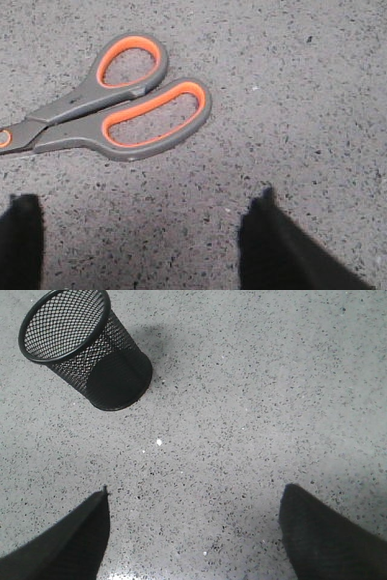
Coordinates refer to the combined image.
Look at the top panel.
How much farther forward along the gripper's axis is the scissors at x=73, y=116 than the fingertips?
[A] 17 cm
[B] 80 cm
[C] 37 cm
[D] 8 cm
A
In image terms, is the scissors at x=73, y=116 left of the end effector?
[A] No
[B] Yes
B
